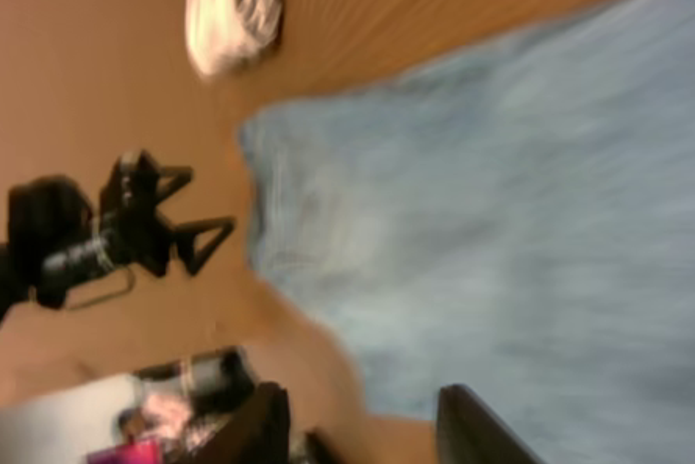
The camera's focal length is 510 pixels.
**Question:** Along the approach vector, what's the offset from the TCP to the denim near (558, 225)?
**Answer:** Around 14.2 cm

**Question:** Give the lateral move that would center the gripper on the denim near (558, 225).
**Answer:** Right: 9.1 cm

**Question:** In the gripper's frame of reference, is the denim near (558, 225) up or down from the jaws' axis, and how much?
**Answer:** Down: 2.7 cm

